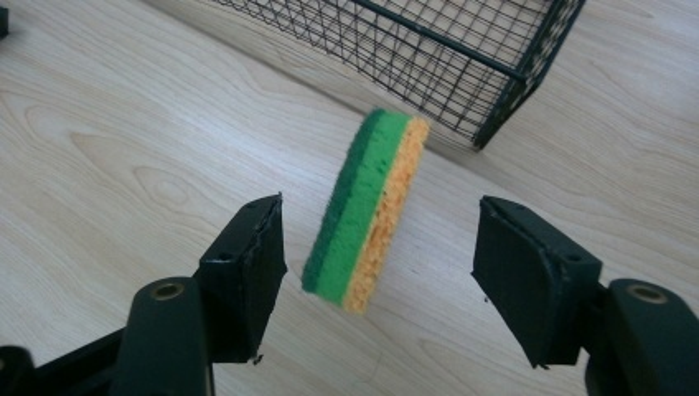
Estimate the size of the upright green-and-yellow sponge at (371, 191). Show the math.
Physical size: about 7.6 cm
Endpoints: (330, 301), (401, 112)
Size in pixels = sqrt((401 - 330)^2 + (301 - 112)^2) = 202 px
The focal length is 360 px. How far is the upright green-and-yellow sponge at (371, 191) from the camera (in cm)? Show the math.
Distance from the camera = focal length * physical size / size in pixels = 360 * 7.6 / 202 = 13.5 cm
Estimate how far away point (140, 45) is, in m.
0.267
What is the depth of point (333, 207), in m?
0.130
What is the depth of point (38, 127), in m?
0.252
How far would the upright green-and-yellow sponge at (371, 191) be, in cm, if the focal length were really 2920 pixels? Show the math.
Distance from the camera = focal length * physical size / size in pixels = 2920 * 7.6 / 202 = 109.9 cm
